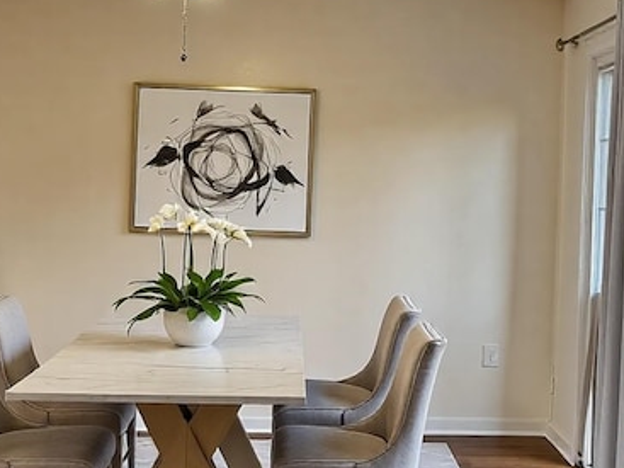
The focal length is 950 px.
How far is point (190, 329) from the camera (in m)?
3.469
